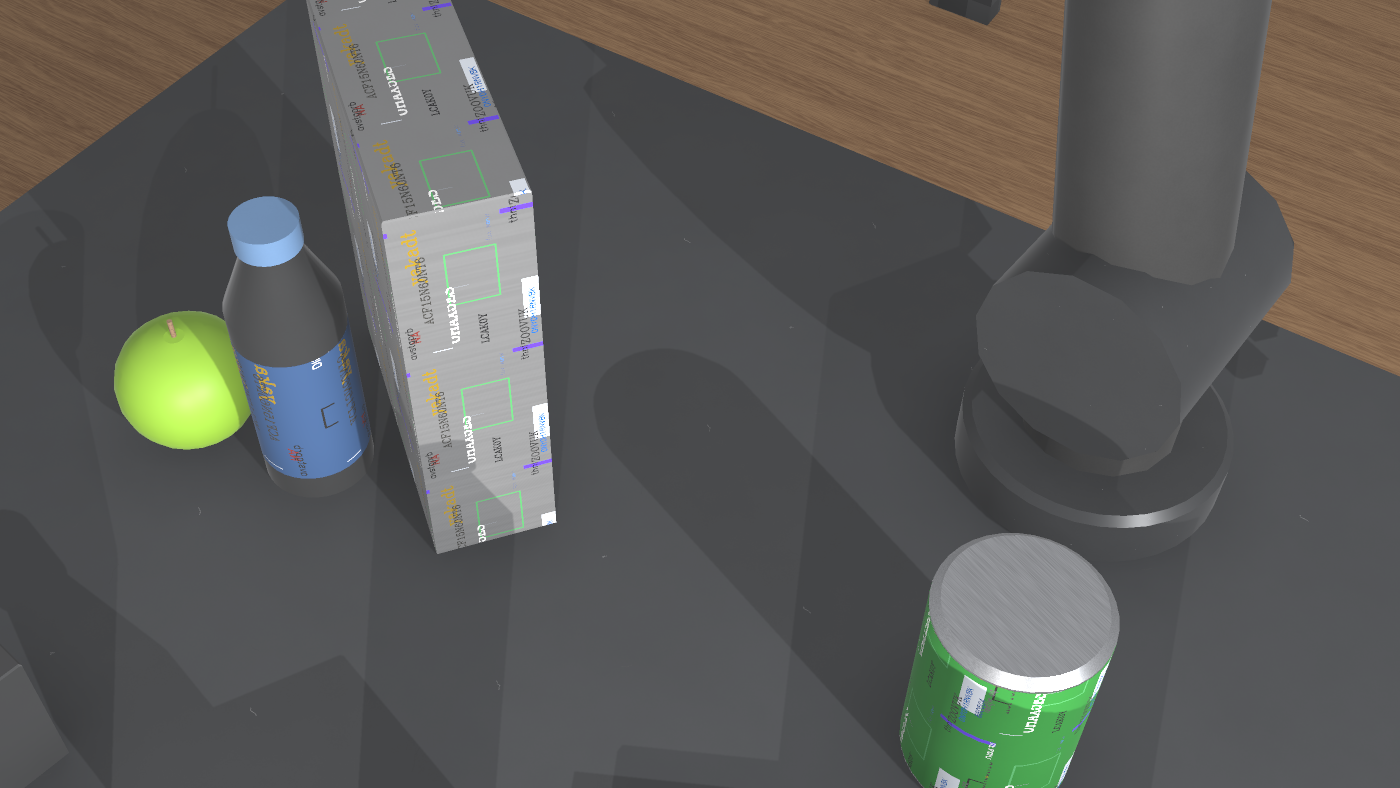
(1) What's the z-distance of the can at <1006, 664> from the camera (m)? Answer in JSON.
Solution: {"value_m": 0.621}
(2) Distance from the box at <442, 261> to the bottle at <295, 353> (m)? Answer in JSON.
Solution: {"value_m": 0.117}
(3) Tell me the distance from the camera to the bottle at <295, 353>. I need it in m. Answer in JSON.
Solution: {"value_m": 0.727}
(4) depth of the box at <442, 261>
I need it in m. Answer in JSON.
Solution: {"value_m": 0.646}
(5) Depth to the spot at <1397, 157>, please. I need it in m. Answer in JSON.
Solution: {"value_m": 2.437}
(6) How far back from the lens is the spot at <978, 586> (m)? Answer in JSON.
Solution: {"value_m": 0.644}
(7) Measure how far the spot at <346, 759> and the can at <1006, 664> are from each other. I need it in m. Answer in JSON.
Solution: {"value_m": 0.288}
(8) Estimate the distance that separates the spot at <1048, 505> and the spot at <319, 785>. I need it in m. Answer in JSON.
Solution: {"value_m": 0.351}
